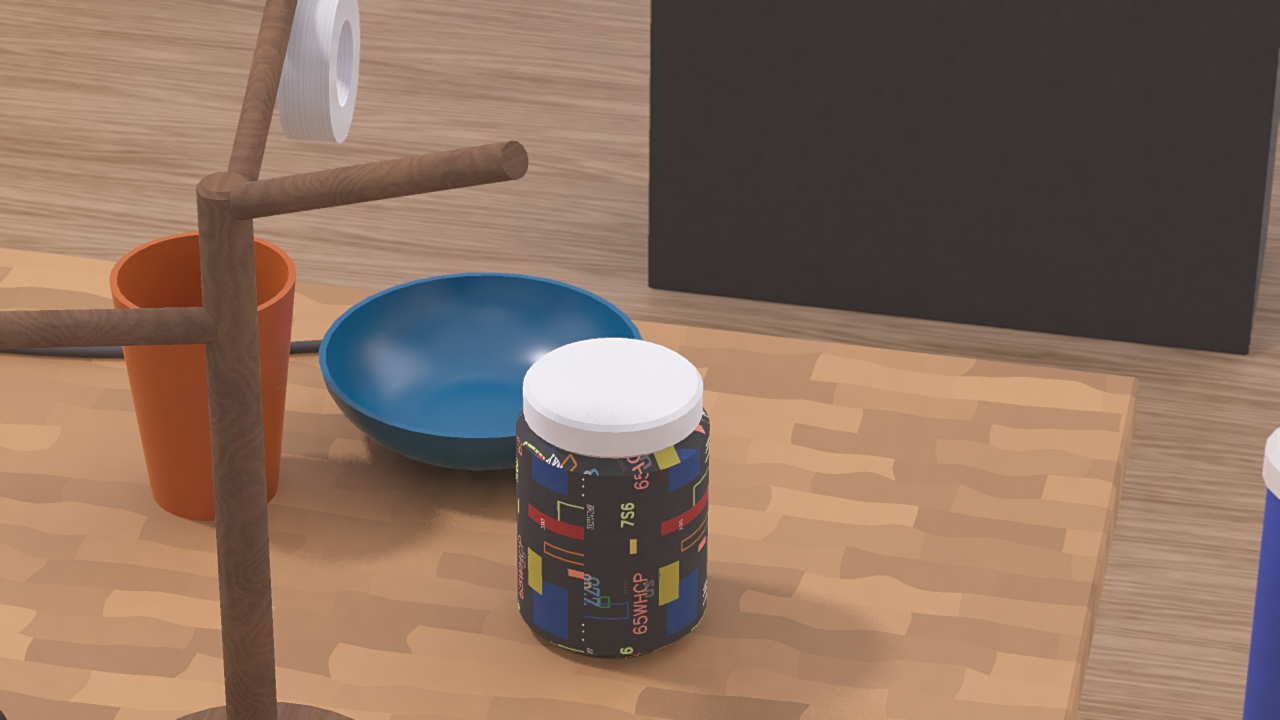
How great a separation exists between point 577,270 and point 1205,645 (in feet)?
2.477

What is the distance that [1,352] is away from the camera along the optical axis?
5.724 feet

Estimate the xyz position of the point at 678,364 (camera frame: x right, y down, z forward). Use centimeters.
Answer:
(1.5, 0.2, 152.7)

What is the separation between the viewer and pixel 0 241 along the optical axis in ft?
11.446

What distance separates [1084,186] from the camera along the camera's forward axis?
327.7cm

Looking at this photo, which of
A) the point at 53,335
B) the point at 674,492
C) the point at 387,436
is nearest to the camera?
the point at 53,335

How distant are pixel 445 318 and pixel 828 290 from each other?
5.466ft

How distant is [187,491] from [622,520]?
216 mm

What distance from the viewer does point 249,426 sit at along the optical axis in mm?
1355

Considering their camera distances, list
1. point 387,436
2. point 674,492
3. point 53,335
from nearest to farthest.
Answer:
point 53,335, point 674,492, point 387,436

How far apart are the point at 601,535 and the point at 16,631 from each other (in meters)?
0.244

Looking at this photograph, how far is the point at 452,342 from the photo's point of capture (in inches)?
68.19

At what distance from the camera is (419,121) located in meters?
3.698

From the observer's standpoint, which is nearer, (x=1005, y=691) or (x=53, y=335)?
(x=53, y=335)

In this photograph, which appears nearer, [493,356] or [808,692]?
[808,692]

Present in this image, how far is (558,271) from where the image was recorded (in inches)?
135.78

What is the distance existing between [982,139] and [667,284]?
32.1 cm

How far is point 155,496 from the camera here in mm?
1639

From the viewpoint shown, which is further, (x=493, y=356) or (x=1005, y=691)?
(x=493, y=356)

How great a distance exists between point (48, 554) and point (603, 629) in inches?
9.61

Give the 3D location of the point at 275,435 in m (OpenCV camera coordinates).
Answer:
(-0.153, 0.032, 1.625)

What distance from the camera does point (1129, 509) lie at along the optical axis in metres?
3.119

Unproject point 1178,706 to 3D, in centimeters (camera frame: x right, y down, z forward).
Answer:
(40.1, 25.8, 288.7)
